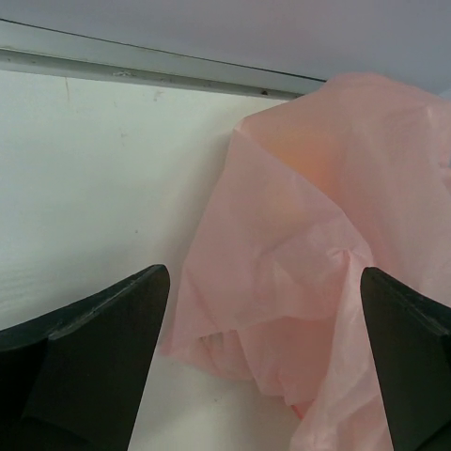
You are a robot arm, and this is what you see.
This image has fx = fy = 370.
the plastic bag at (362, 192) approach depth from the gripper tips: 3.5 inches
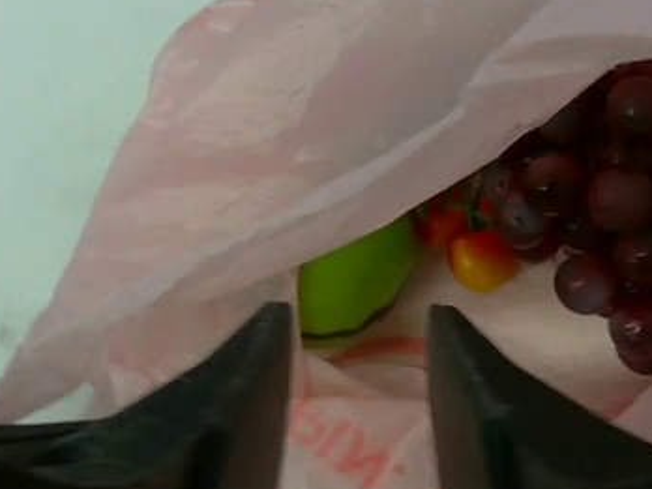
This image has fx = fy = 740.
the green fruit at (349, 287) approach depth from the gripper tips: 2.6 inches
